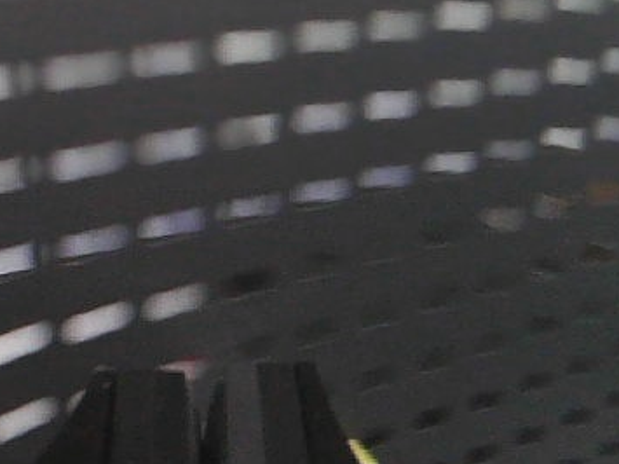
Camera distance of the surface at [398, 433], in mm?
That's 208 millimeters.

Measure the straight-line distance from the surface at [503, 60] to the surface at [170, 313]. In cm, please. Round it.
Estimated: 9 centimeters.

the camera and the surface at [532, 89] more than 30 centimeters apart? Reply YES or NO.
NO.

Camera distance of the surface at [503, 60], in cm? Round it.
It's 19 centimeters away.

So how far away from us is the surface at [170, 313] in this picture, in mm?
The camera is 167 millimeters from the surface at [170, 313].

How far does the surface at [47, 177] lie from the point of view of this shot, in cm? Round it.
Roughly 15 centimeters.

